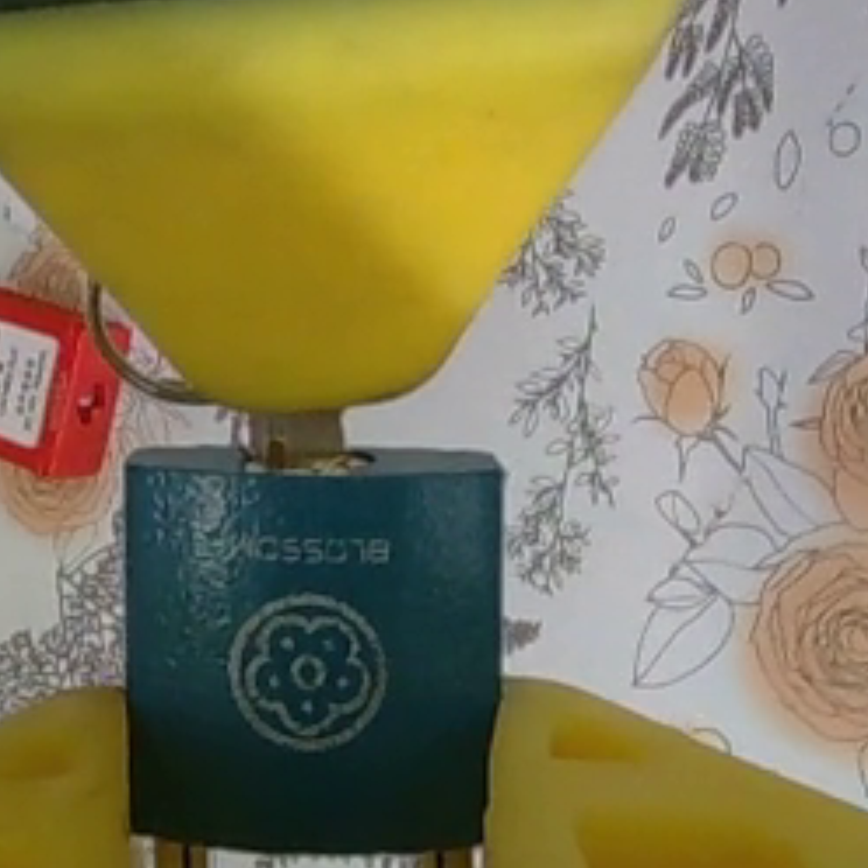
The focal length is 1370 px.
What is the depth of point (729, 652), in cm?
26.5
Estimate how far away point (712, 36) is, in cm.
27.7
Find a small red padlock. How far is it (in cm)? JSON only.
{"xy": [26, 390], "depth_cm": 33.1}
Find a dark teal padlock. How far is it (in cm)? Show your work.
Position in the image: (313, 603)
Edge pixels: (310, 852), (315, 471)
Apparent size = √((315 - 310)² + (852 - 471)²) = 381 px
Real size ≈ 2.4 cm
Distance = focal length × real size / apparent size = 1370 × 2.4 / 381 = 8.6 cm
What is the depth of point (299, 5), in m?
0.06
